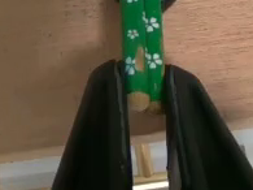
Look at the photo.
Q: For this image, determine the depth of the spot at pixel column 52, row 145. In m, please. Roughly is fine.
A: about 0.15 meters
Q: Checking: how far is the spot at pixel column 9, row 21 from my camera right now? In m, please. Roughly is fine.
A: about 0.16 meters
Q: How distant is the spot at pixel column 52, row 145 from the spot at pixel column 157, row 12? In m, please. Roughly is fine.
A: about 0.06 meters
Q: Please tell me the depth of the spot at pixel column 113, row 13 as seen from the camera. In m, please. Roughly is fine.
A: about 0.16 meters
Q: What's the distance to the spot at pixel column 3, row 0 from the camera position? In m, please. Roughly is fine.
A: about 0.16 meters
